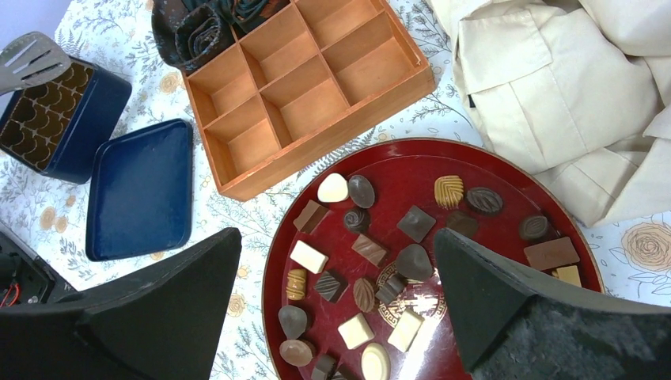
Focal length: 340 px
Q: After a horizontal flip of this frame, like a selfie preview, where would the blue lid appear: right or left?
A) right
B) left
A: A
Q: Is it true that the part of the cream cloth at 565,95 is anywhere but the right half of the image?
A) no
B) yes
A: A
